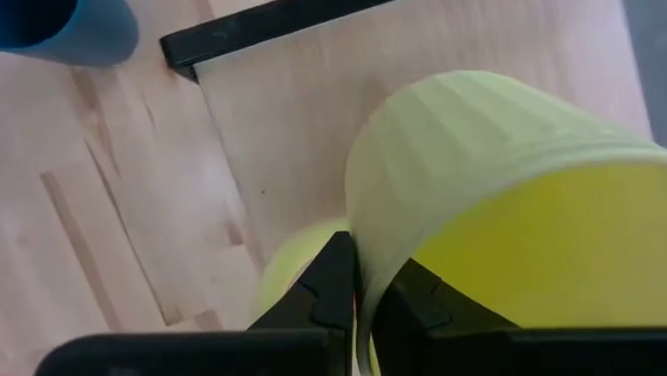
Work out whether the spot at (100, 34) or the spot at (473, 319) is the more distant one. The spot at (100, 34)
As seen in the photo, which lies farther from the camera: the spot at (137, 178) or the spot at (350, 261)? The spot at (137, 178)
I want to know how far the spot at (660, 22) is from the camera. In centimeters, please. A rough figure will do. 120 centimeters
